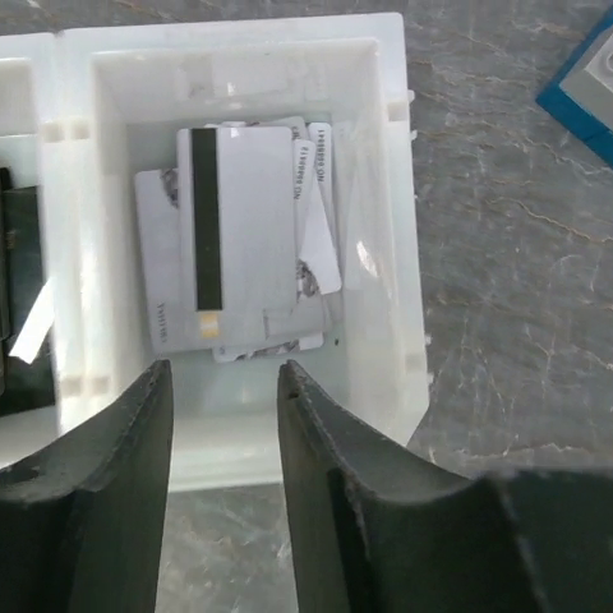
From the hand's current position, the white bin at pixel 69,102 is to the left.
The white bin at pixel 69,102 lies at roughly nineteen centimetres from the camera.
